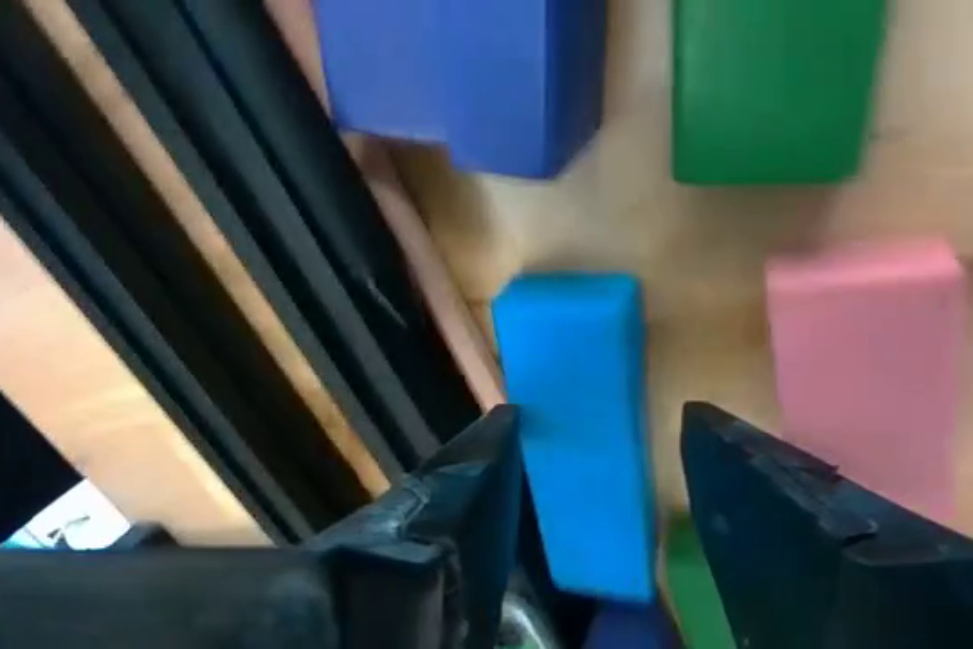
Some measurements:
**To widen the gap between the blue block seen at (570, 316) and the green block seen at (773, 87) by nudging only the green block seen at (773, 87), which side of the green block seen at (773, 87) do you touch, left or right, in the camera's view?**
Left.

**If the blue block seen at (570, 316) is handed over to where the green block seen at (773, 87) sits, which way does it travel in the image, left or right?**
Right.

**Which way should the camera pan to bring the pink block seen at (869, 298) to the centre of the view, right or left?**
Right.

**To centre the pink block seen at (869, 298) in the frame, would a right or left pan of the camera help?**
Right.

